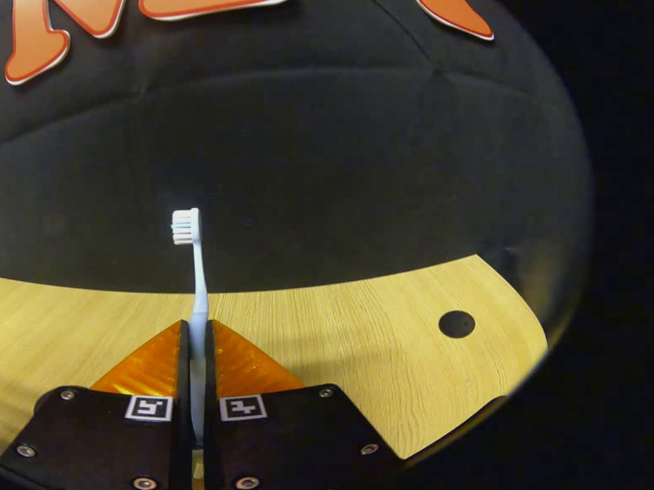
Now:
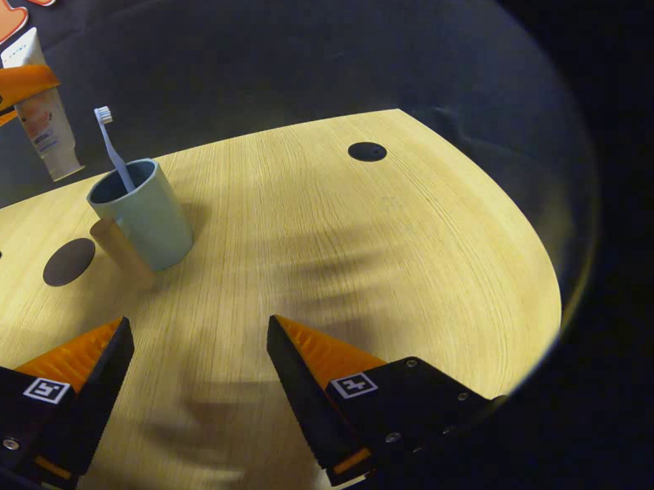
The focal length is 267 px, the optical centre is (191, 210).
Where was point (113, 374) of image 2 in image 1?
on the gripper
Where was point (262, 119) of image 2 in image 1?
[343, 269]
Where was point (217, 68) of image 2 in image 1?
[315, 200]
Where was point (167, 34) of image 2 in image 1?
[263, 135]
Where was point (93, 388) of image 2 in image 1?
on the gripper
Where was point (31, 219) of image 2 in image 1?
[15, 319]
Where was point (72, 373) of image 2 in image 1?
on the gripper
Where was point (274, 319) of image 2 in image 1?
out of view
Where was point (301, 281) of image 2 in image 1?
out of view
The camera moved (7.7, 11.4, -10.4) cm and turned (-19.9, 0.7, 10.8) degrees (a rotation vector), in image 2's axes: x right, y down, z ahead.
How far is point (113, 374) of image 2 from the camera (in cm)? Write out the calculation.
In image 1: it moves with the camera, so can't triangulate
Estimated depth ≈ 10.4 cm
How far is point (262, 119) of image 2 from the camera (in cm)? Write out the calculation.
In image 1: (343, 269)
Lens distortion: too large to triangulate
Estimated depth ≈ 41.1 cm
